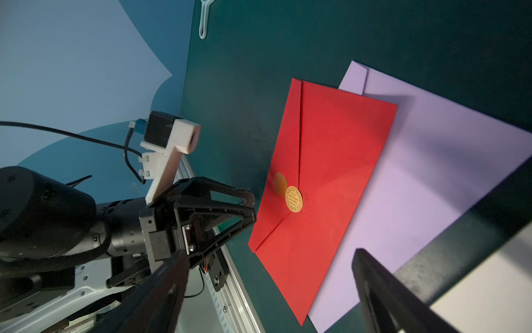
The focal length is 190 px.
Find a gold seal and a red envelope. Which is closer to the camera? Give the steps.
Gold seal: at (294, 198), depth ≈ 20.6 cm
Red envelope: at (331, 173), depth ≈ 17.0 cm
Depths: 17.0 < 20.6
Closer to the camera: red envelope
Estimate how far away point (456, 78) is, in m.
0.107
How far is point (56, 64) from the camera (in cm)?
36.1
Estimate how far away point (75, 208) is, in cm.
16.5
